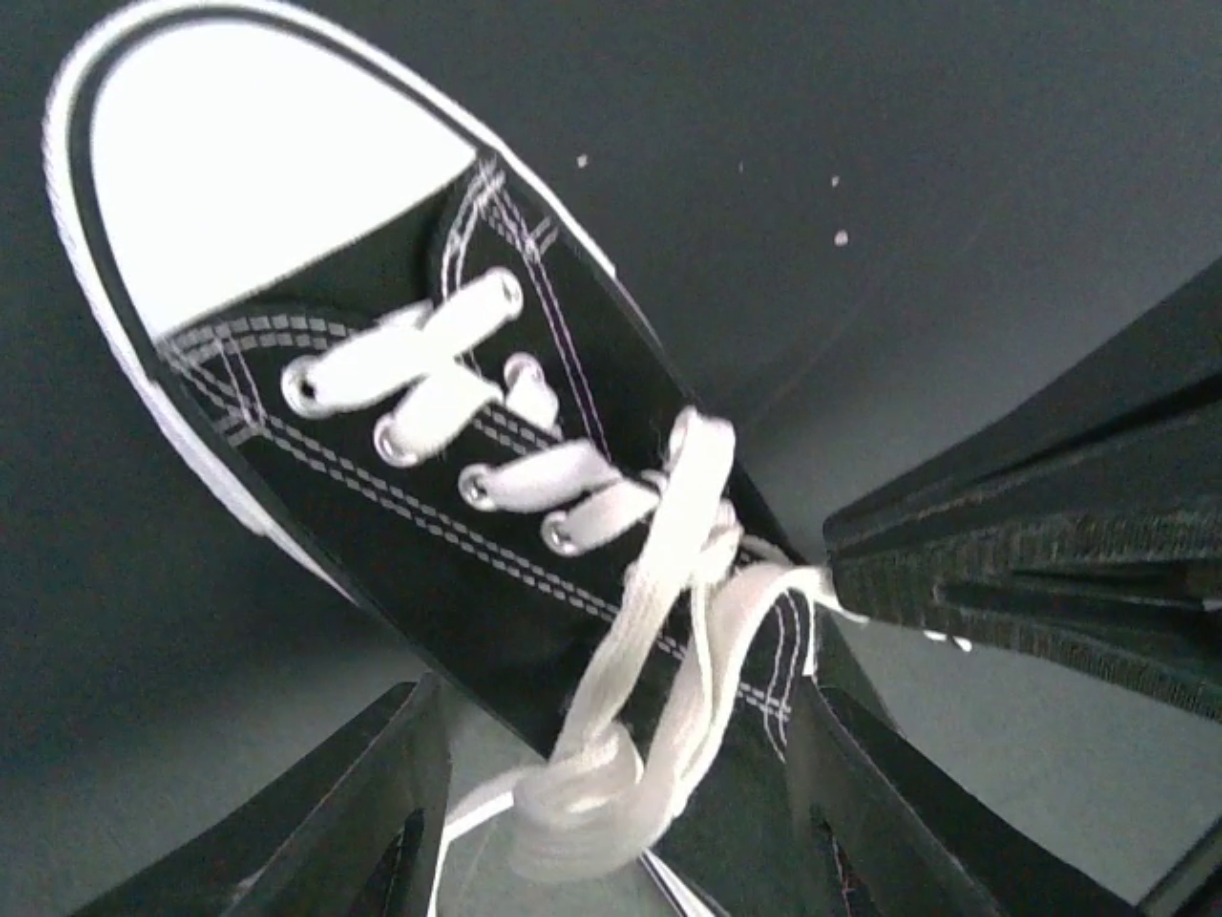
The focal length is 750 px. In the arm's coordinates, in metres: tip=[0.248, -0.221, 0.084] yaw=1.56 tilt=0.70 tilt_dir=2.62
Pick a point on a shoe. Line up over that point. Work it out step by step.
Shoe: pixel (363, 319)
Where the gripper would land: (520, 676)
Gap right in the image ≈ -0.032 m
Gap up in the image ≈ 0.061 m
Image right, in the arm's axes = (cos(yaw), sin(yaw)) = (cos(1.56), sin(1.56)) = (0.011, 1.000)
Image up, in the arm's axes = (-sin(yaw), cos(yaw)) = (-1.000, 0.011)
Move = gap right × image right + gap up × image up = -0.032 × (0.011, 1.000) + 0.061 × (-1.000, 0.011) = (-0.061, -0.031) m
New position = tip + move = (0.248, -0.221) + (-0.061, -0.031) = (0.187, -0.252) m
Distance to move = √((-0.061)² + (-0.031)²) = 0.068 m
Lined up before moving (within 0.02 m)? 0.068 ≥ 0.02, so no
